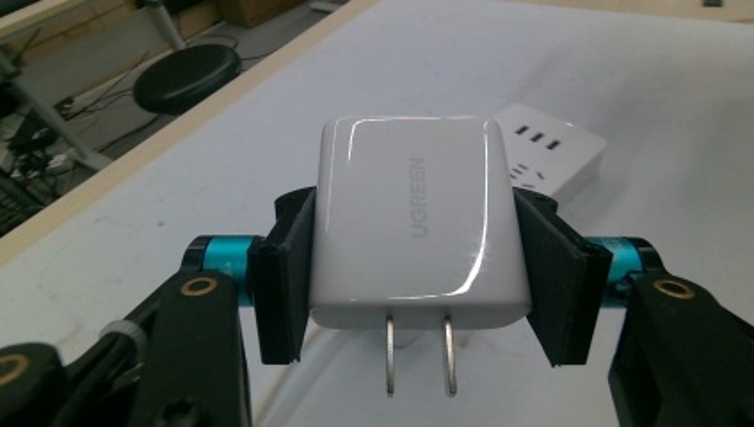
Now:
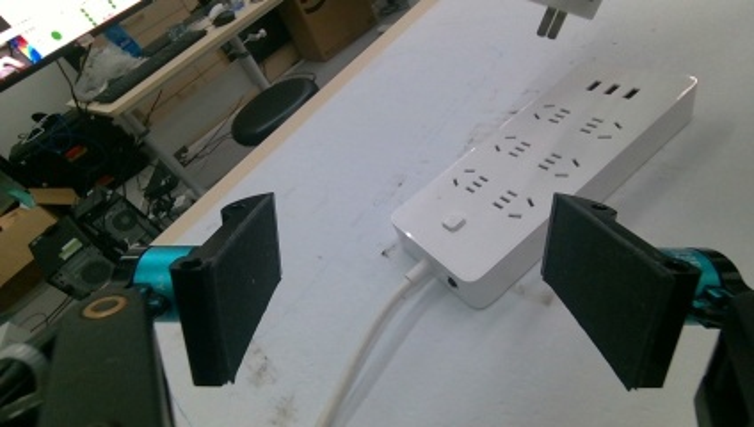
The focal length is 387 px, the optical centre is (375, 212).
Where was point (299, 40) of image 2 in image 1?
[223, 1]
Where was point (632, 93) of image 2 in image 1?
[554, 145]
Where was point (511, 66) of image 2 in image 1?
[446, 89]
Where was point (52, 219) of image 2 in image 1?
out of view
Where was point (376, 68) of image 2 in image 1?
[310, 61]
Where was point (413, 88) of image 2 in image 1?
[348, 92]
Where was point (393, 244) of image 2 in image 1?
hidden
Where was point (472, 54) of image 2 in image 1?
[409, 67]
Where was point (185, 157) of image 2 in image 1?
[69, 109]
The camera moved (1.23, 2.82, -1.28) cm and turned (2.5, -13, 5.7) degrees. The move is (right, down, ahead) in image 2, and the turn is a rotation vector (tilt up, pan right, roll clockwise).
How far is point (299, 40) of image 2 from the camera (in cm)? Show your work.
Same point in image 1: (223, 1)
Lens distortion: small
Without the rotation = (223, 1) rotated by (-2.5, 13, -5.7) degrees = (302, 45)
Disparity in y = 45 - 40 = 5 px, too small to triangulate
Estimated depth ~ 266.7 cm
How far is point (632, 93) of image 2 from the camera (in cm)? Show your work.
Same point in image 1: (554, 145)
Lens distortion: small
Without the rotation = (554, 145) rotated by (-2.5, 13, -5.7) degrees = (665, 129)
Disparity in y = 129 - 93 = 36 px
Pixels from centre = 129 - 212 = -83 px
Depth = (focal length * move down - pixels from centre * move ahead) / disparity = (387 * 2.82 - (-83) * (-1.28)) / 36 = (1091.34 - 106.24) / 36 = 985.1 / 36 = 27.4 cm
